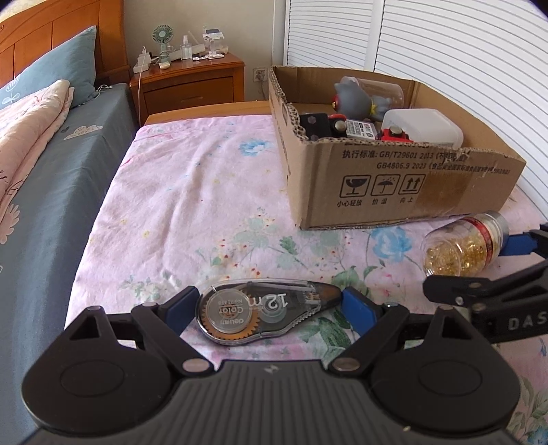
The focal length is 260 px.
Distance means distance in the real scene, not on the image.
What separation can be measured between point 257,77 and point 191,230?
142.0cm

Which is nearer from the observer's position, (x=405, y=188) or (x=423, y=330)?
(x=423, y=330)

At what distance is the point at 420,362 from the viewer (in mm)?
54

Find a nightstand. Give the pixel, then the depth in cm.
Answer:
(192, 81), 86.1 cm

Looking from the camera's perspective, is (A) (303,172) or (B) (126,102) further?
(B) (126,102)

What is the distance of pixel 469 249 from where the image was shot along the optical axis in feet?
0.439

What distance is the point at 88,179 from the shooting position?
427mm

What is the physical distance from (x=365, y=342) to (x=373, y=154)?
11.5cm

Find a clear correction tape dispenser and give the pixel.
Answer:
(263, 309)

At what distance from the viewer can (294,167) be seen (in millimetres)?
166

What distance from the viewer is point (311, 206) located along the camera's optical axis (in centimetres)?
17.3

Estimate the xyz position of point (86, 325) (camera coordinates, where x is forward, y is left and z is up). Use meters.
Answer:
(0.072, 0.068, -0.035)

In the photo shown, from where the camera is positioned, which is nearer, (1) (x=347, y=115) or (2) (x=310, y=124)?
(2) (x=310, y=124)

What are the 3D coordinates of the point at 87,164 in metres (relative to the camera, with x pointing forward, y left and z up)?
(0.437, 0.399, 0.143)

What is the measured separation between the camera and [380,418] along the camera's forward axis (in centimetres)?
3.9

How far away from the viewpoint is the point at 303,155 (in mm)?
143

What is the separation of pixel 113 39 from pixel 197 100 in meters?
0.528

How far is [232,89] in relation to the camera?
0.952 metres

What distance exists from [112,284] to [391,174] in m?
0.210
